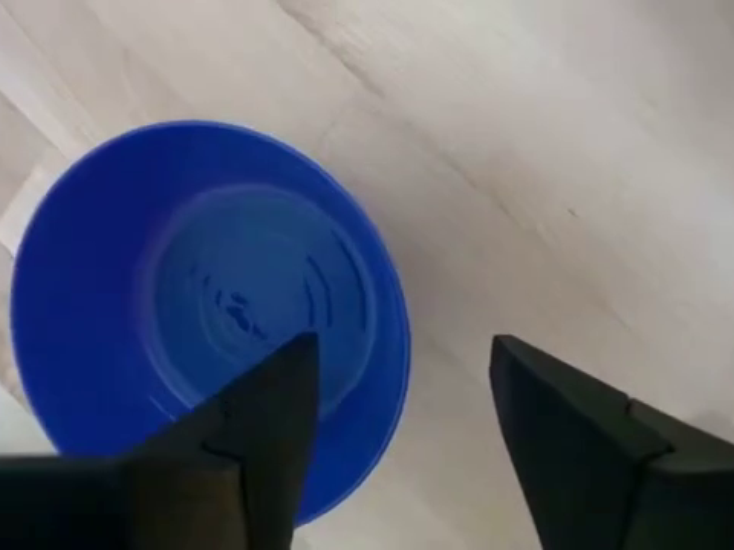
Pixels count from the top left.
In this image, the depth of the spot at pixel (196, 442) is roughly 0.060 m.
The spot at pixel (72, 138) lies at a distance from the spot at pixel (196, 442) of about 0.168 m.
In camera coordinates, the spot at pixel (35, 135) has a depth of 0.185 m.
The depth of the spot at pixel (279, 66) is 0.167 m.
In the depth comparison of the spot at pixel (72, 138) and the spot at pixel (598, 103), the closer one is the spot at pixel (598, 103).
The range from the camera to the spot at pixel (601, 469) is 0.066 m.
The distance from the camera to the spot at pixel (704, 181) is 0.149 m.
